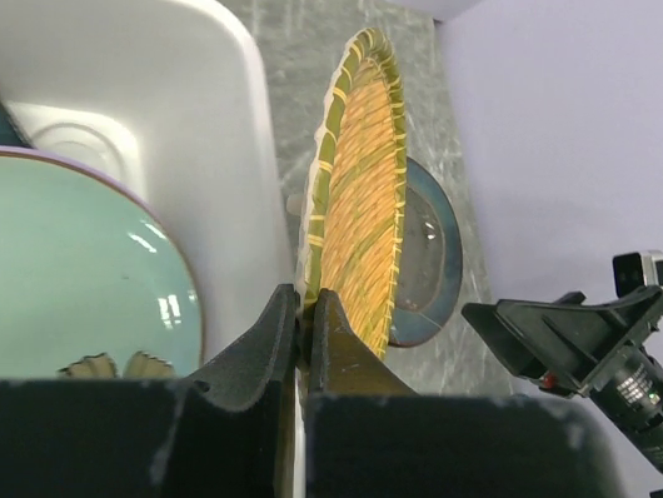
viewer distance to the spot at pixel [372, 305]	266 mm
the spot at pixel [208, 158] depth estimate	320 mm
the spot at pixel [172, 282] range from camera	299 mm
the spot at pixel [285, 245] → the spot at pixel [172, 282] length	75 mm
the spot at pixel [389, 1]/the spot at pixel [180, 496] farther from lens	the spot at pixel [389, 1]
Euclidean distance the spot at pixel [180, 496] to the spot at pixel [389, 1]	747 mm
